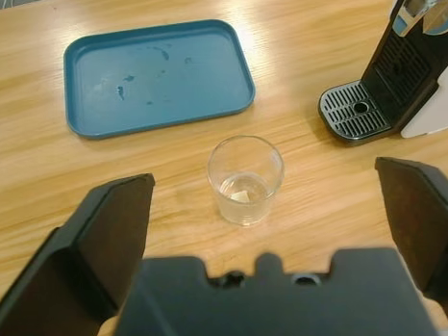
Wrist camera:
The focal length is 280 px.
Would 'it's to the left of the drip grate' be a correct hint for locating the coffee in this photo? Yes
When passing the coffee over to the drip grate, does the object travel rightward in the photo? Yes
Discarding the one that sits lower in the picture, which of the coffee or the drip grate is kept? The drip grate
